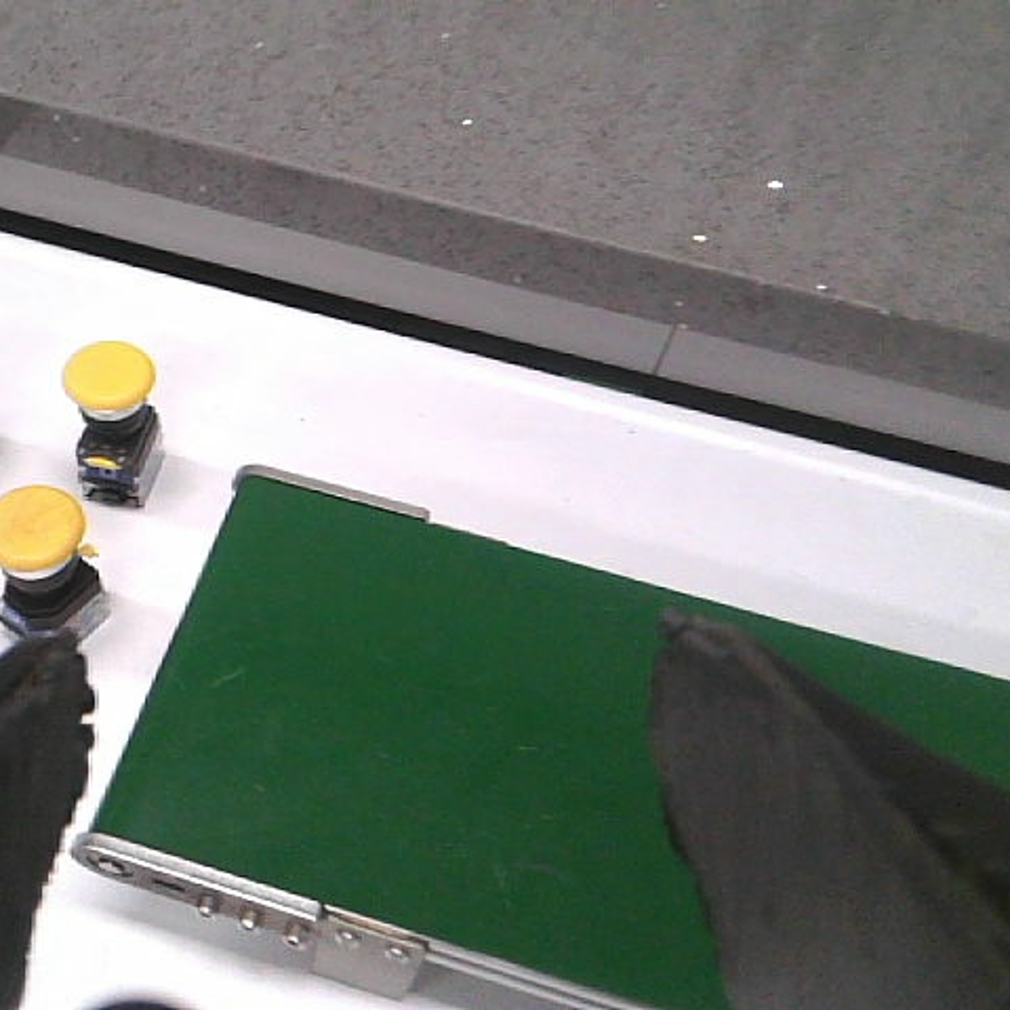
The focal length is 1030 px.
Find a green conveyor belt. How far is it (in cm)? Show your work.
Location: (394, 726)
Edges: (525, 965), (631, 582)
Size in pixels = √((631 - 525)² + (965 - 582)²) = 397 px
True size ≈ 14.5 cm
Depth = focal length × true size / size in pixels = 1030 × 14.5 / 397 = 37.6 cm
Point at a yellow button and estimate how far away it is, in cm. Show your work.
Location: (108, 377)
Edges: (64, 375), (154, 375)
Size in pixels = 154 - 64 = 90 px
True size ≈ 3.7 cm
Depth = focal length × true size / size in pixels = 1030 × 3.7 / 90 = 42.3 cm
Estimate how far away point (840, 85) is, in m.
0.593
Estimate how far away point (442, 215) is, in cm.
49.7
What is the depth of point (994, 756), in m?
0.367
